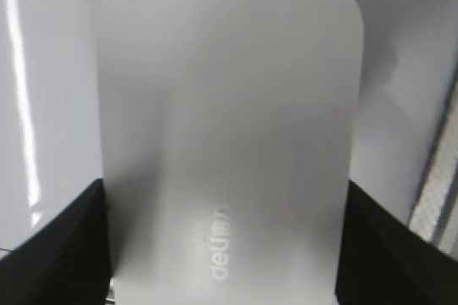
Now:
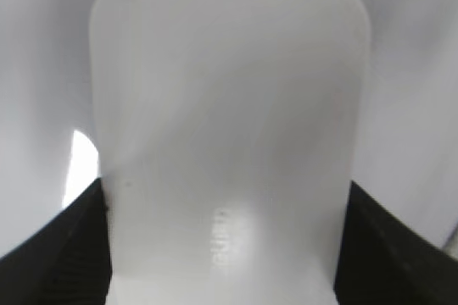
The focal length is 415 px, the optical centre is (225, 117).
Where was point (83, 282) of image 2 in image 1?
on the gripper
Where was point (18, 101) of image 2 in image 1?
out of view
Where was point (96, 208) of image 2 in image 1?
on the gripper
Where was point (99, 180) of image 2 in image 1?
on the gripper
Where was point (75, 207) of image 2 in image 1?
on the gripper
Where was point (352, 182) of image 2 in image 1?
on the gripper
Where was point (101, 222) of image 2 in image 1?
on the gripper
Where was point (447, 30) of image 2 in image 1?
out of view
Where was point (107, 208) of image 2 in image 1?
on the gripper
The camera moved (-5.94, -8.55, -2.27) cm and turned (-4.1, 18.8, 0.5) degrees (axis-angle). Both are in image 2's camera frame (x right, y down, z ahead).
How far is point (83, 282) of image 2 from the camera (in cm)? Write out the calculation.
In image 1: it moves with the camera, so can't triangulate
Depth by eye ≈ 8.9 cm
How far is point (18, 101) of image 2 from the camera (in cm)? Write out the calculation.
In image 1: out of view, so can't triangulate
Depth by eye ≈ 12.7 cm
